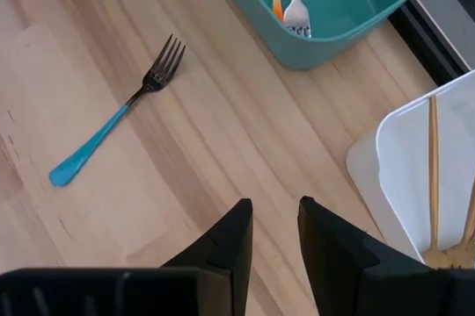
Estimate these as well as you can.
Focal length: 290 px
Side of the white bin at x=447, y=167 with respect to the end effector: left or right? Format: JSON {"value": "right"}
gripper pushed 0.3m where it points... still short of the white bin at x=447, y=167? Format: JSON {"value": false}
